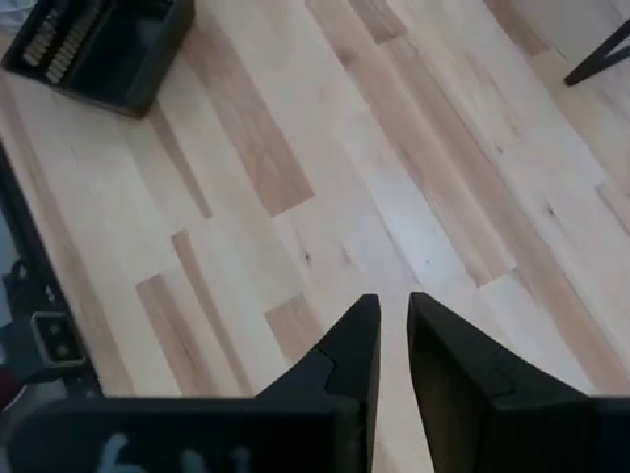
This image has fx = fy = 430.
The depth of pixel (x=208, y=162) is 16.0 inches.
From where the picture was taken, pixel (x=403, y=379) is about 13.9 inches away.
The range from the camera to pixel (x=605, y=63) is 16.6 inches.
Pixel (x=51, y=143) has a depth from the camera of 16.4 inches.
